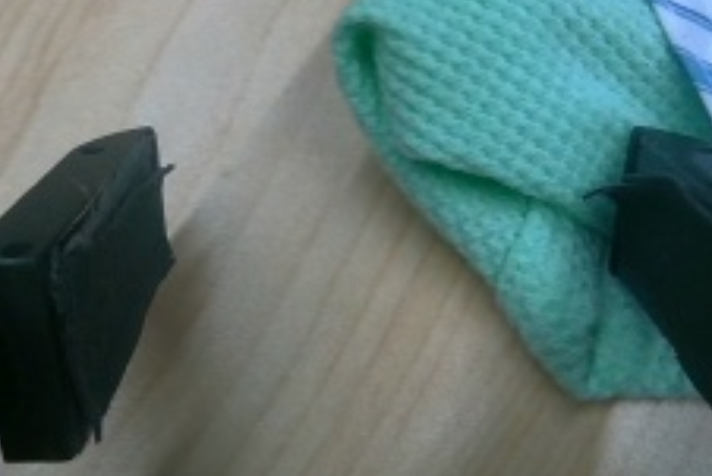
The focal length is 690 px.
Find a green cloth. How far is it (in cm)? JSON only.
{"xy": [511, 102], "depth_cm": 9.3}
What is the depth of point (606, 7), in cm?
9.2
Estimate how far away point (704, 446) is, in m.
0.096
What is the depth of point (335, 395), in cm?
9.7
